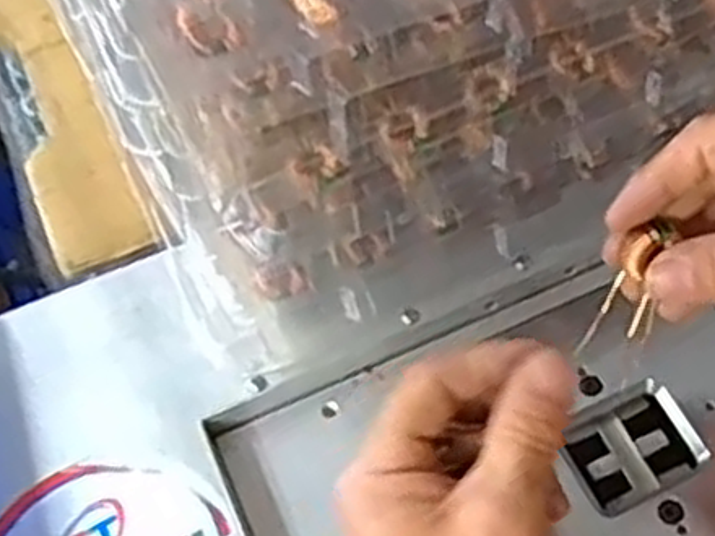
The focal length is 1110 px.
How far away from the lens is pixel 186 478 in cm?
44.5

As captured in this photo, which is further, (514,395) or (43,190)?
(43,190)

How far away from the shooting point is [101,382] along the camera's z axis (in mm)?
476

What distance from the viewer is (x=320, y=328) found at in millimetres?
475

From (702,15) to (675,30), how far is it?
13 mm

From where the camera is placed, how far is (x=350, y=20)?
392 mm

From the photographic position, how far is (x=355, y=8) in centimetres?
39.2

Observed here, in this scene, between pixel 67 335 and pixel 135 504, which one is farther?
pixel 67 335

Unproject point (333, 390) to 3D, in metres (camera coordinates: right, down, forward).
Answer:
(-0.009, 0.052, 0.474)

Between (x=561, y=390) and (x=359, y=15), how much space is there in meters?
0.148

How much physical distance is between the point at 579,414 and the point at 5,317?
0.803 ft

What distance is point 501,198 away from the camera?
48.5cm

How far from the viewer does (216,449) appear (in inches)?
18.09

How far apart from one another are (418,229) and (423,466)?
0.143 metres

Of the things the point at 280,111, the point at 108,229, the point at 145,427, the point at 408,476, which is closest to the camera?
the point at 408,476

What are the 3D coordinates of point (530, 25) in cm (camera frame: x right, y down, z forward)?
(6.7, -9.4, 42.7)

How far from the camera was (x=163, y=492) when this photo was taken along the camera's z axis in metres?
0.444

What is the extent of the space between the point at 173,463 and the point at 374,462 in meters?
0.119

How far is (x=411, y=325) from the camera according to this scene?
18.67 inches

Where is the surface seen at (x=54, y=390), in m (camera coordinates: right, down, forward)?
(-0.121, 0.050, 0.477)

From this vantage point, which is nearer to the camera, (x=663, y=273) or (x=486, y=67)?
(x=663, y=273)

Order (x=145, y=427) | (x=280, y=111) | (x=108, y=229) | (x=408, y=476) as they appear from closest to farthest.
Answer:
(x=408, y=476) → (x=280, y=111) → (x=145, y=427) → (x=108, y=229)
